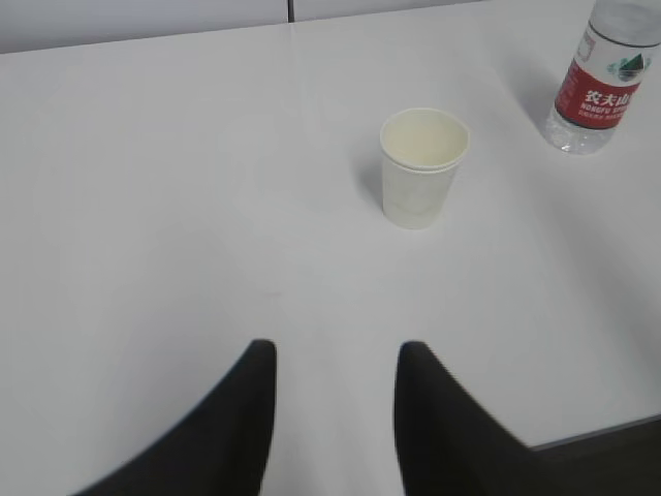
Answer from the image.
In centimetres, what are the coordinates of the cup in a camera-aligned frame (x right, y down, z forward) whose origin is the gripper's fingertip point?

(8.0, -10.9, 31.9)

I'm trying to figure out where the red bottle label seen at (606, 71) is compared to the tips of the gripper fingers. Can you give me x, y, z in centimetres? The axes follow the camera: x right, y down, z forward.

(23.8, -17.0, 32.6)

